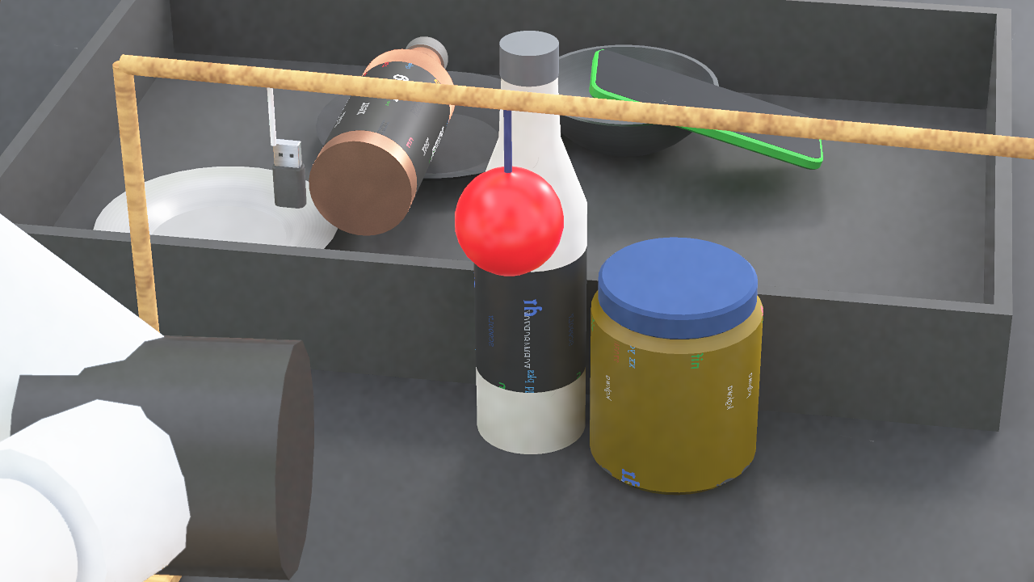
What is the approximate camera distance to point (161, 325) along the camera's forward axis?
1368 millimetres

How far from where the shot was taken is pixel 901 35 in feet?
5.307

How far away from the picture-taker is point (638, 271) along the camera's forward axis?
1237 mm

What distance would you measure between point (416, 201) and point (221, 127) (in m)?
0.174

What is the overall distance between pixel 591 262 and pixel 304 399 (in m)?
0.680

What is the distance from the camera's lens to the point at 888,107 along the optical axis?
163.8 centimetres

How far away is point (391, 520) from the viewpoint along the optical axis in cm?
124.0

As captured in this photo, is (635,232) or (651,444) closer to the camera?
(651,444)

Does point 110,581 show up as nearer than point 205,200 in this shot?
Yes

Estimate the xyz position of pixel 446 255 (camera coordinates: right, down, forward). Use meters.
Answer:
(-0.044, -0.022, 1.469)

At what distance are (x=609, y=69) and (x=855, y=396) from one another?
1.039ft

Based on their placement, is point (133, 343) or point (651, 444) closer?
point (133, 343)

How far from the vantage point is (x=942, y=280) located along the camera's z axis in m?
1.439

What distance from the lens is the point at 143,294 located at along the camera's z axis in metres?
1.141

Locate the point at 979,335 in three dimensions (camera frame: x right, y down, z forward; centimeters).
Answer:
(24.8, 2.4, 127.7)

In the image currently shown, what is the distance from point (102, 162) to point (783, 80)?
46.9 cm

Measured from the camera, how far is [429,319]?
4.375ft
